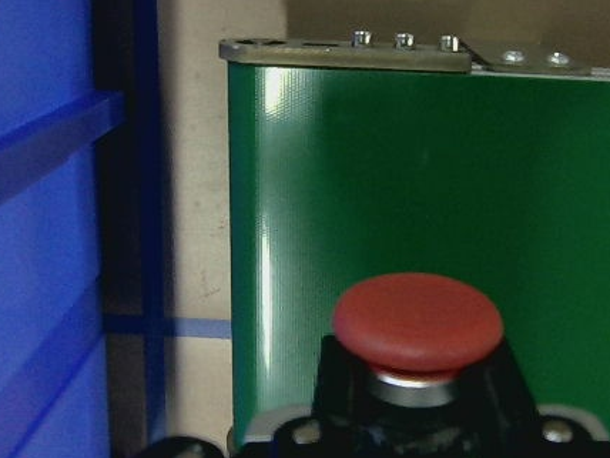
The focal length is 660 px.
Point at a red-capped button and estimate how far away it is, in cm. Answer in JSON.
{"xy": [428, 324], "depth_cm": 14.8}
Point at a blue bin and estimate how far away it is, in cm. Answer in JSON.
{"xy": [9, 113], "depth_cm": 20.5}
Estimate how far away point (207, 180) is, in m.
0.295
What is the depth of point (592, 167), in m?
0.219
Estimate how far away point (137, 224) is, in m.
0.301
